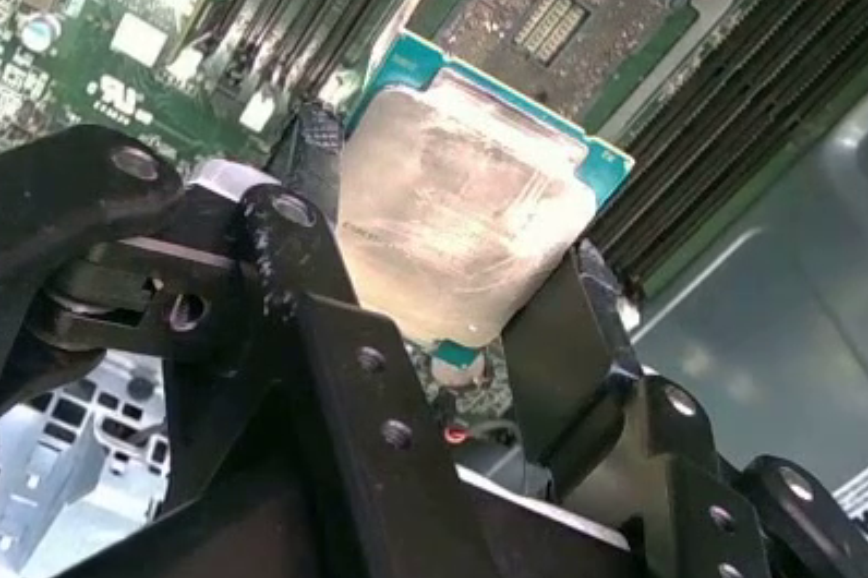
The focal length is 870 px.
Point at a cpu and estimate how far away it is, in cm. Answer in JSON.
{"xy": [456, 201], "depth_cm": 14.1}
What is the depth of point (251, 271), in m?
0.10
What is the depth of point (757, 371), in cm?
24.2
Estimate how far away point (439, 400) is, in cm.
32.1
